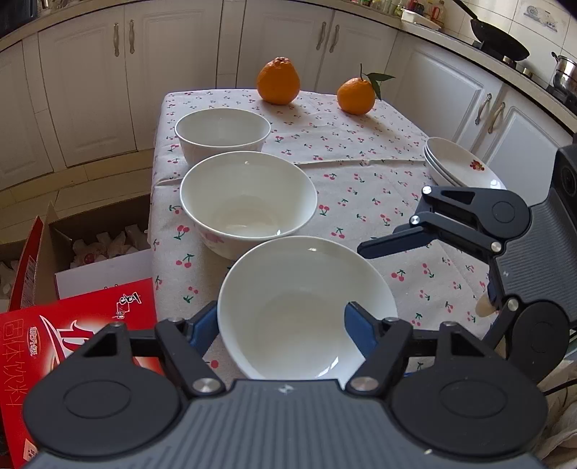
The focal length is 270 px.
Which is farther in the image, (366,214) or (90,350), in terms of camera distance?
(366,214)

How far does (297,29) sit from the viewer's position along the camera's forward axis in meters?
0.86

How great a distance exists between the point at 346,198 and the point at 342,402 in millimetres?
286

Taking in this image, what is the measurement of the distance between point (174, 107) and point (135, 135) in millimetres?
779

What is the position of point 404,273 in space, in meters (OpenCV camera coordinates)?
(0.121, 0.032, 0.254)

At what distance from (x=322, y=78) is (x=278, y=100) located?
0.83m

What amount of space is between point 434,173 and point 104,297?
528mm

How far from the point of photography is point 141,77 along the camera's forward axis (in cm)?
80.2

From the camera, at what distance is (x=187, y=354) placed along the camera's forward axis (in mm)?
75

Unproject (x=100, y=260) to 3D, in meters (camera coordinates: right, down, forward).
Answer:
(-0.485, 0.046, 0.583)

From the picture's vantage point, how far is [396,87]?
110.7cm

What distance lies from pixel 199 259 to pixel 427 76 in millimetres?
1239

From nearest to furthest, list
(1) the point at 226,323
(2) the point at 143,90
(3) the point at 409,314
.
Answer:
(1) the point at 226,323, (3) the point at 409,314, (2) the point at 143,90

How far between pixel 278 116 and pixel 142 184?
2.967 feet

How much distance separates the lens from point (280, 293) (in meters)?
0.18

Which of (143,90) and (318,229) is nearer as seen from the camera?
(318,229)

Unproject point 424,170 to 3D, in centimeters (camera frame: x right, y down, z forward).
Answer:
(24.4, -12.6, 41.4)

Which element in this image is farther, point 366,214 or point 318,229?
point 366,214

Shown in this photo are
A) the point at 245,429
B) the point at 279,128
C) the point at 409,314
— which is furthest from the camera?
the point at 279,128

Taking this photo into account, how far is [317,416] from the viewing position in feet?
0.15

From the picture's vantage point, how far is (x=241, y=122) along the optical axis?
31.6 centimetres

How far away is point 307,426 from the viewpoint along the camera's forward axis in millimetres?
44

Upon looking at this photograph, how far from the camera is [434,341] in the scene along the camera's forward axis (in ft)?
0.27
